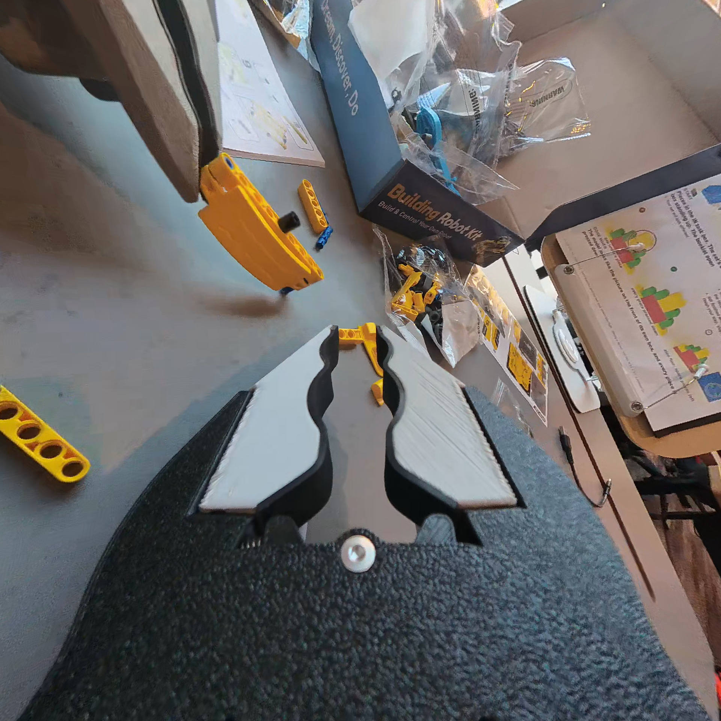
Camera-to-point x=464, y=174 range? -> About 12.5 in.
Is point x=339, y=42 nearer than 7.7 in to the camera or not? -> No.
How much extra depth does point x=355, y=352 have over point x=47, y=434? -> About 4.3 in.
